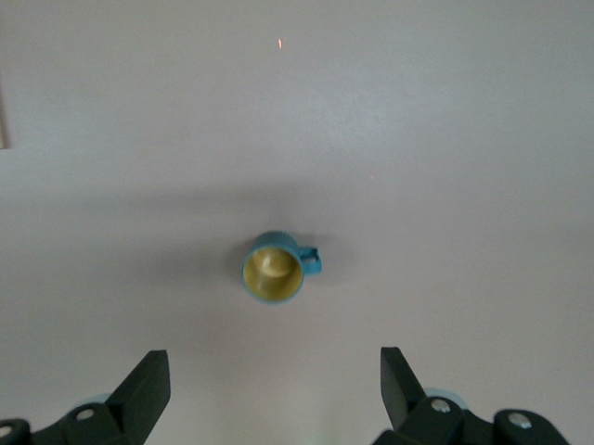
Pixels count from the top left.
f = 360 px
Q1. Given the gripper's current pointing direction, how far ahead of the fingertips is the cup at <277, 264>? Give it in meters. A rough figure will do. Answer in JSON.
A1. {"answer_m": 0.40}

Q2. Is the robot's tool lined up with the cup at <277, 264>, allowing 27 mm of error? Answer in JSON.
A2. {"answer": false}

